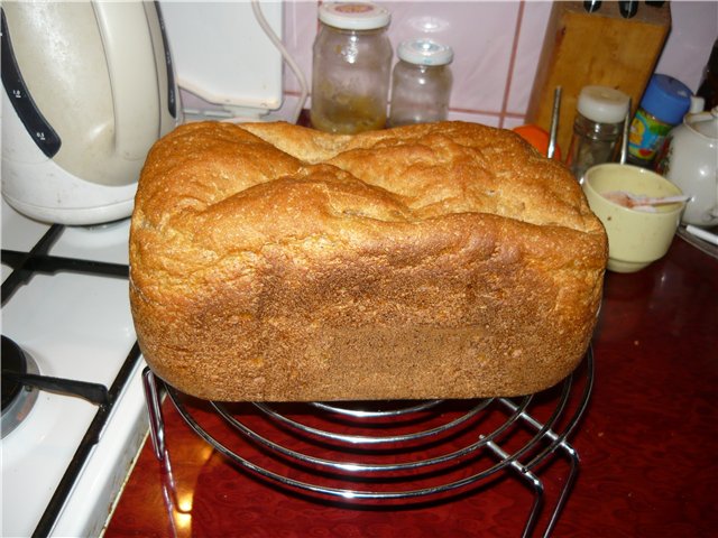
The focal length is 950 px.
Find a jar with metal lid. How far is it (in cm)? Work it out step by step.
Position in the image: (596, 128)
Edge pixels: (578, 179), (610, 87)
Size in pixels = √((610 − 578)² + (179 − 87)²) = 97 px
Actual size ≈ 6.6 cm
Distance from the camera = focal length × actual size / size in pixels = 950 × 6.6 / 97 = 64.6 cm
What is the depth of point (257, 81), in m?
0.701
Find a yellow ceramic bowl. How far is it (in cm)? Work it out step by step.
Position in the image: (629, 222)
Edge pixels: (611, 163), (651, 262)
Size in pixels = √((651 − 611)² + (262 − 163)²) = 107 px
Actual size ≈ 6.8 cm
Distance from the camera = focal length × actual size / size in pixels = 950 × 6.8 / 107 = 60.4 cm
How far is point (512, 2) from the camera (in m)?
0.656
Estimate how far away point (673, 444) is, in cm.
52.6
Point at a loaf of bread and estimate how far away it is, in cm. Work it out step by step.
Position in the image: (359, 263)
Edge pixels: (130, 257), (601, 270)
Size in pixels = √((601 − 130)² + (270 − 257)²) = 471 px
Actual size ≈ 23.0 cm
Distance from the camera = focal length × actual size / size in pixels = 950 × 23.0 / 471 = 46.4 cm
